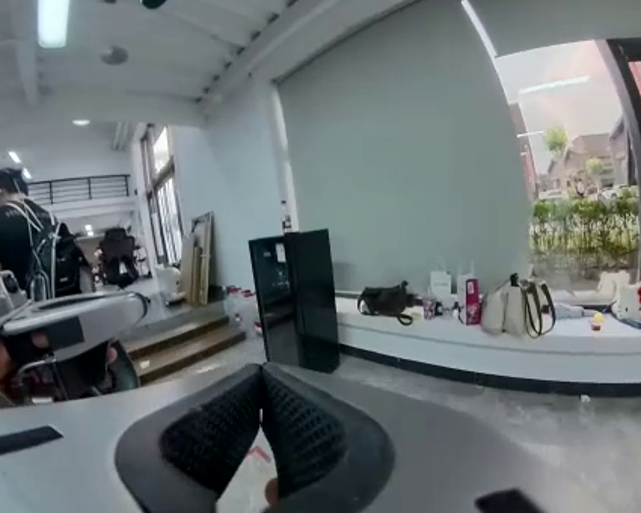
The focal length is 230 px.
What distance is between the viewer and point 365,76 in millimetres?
1591

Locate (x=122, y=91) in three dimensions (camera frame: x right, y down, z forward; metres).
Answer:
(-2.109, -1.926, 1.596)

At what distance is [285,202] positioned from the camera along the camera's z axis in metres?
2.094

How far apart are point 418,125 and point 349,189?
28.37 inches

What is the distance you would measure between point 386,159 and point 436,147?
0.369 metres

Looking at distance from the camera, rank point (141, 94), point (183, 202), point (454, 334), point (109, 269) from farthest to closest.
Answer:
point (183, 202) → point (109, 269) → point (141, 94) → point (454, 334)

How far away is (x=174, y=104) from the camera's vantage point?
2.153 meters

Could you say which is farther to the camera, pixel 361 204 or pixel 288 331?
pixel 361 204

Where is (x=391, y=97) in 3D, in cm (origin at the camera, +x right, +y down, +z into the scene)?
(58.9, -118.0, 155.0)

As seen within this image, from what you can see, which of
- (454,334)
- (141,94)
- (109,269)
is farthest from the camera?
(109,269)

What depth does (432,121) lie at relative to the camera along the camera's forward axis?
145.7 centimetres

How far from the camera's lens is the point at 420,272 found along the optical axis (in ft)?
5.717

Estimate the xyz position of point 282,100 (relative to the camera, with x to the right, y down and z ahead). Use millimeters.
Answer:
(-315, -1599, 2046)

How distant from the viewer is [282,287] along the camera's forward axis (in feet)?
4.863

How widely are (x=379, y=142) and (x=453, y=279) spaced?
1138 millimetres

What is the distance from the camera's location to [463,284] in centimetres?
144.3

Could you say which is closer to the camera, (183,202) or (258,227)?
(258,227)

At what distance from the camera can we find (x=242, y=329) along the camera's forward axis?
2381 millimetres

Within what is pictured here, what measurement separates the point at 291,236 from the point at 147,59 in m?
2.342

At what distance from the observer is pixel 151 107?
1.941m

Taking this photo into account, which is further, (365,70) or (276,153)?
(276,153)

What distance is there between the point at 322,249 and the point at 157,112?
2.604m

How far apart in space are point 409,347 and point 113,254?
3.672 m
